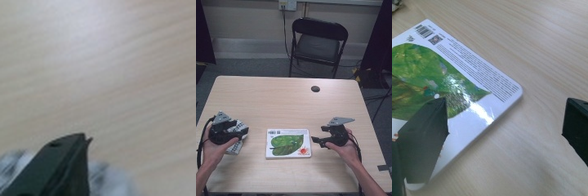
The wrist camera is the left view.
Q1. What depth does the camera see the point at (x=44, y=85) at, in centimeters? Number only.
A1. 24.3

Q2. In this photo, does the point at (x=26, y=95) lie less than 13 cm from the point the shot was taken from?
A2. no

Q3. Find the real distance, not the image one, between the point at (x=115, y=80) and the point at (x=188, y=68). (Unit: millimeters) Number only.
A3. 52

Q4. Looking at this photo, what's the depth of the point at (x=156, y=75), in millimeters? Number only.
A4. 247

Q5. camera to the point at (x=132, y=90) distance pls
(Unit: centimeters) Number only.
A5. 23.8

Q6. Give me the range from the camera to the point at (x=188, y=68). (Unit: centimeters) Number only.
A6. 25.2

